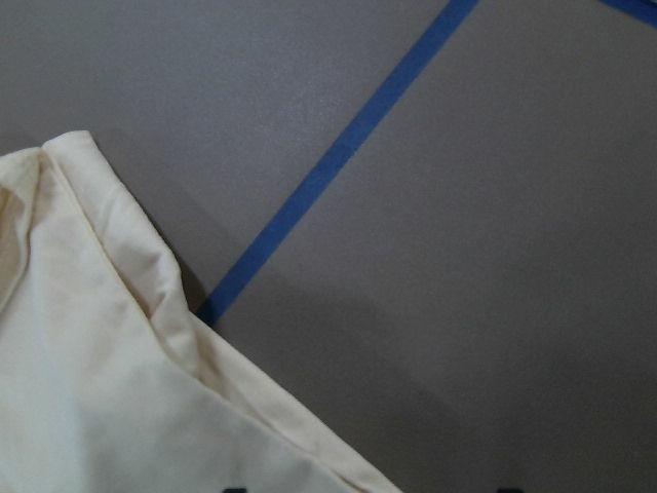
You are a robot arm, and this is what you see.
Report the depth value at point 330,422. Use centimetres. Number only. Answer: 17.1
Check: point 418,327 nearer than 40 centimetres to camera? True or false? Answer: True.
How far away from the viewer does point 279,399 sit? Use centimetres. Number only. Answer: 17.1
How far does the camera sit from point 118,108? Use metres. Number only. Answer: 0.228
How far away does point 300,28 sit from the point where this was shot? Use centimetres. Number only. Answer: 21.2
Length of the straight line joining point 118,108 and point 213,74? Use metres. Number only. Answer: 0.051
